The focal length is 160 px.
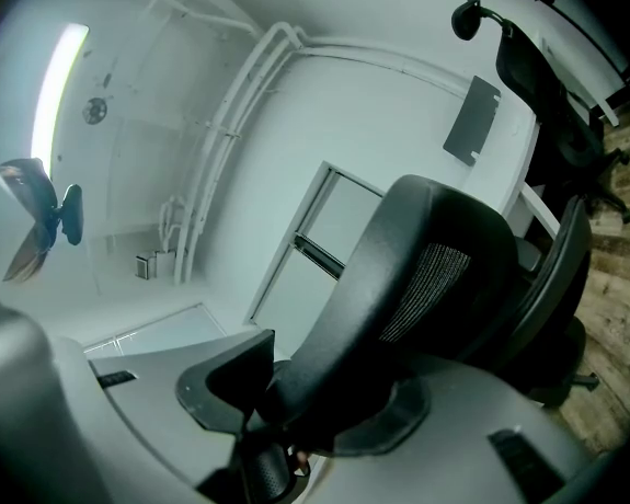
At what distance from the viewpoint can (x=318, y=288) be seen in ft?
4.952

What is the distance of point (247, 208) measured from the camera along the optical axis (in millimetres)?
1409

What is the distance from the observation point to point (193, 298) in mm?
1887

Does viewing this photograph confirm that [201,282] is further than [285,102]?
Yes

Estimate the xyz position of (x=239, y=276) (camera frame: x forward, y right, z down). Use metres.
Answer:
(1.585, -0.773, 0.253)

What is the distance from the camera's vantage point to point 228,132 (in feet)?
4.206

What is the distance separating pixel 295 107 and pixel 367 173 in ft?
2.714

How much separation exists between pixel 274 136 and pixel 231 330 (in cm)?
215.0

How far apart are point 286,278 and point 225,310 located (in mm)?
922

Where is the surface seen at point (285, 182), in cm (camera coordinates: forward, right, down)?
(126.2, -23.5, -56.3)

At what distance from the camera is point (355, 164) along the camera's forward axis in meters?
1.092

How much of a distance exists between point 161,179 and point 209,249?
2.962 feet

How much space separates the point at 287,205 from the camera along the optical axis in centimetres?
129.3

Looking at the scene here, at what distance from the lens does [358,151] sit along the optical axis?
1065 mm

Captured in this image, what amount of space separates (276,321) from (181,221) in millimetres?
1631

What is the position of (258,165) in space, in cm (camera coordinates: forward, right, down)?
(130.0, -49.1, -75.4)

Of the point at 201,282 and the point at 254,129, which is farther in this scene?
the point at 201,282

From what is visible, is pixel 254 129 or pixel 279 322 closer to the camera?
pixel 254 129

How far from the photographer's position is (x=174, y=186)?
134.1 cm

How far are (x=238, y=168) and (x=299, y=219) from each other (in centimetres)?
77.4

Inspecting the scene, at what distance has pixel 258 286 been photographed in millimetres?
1535
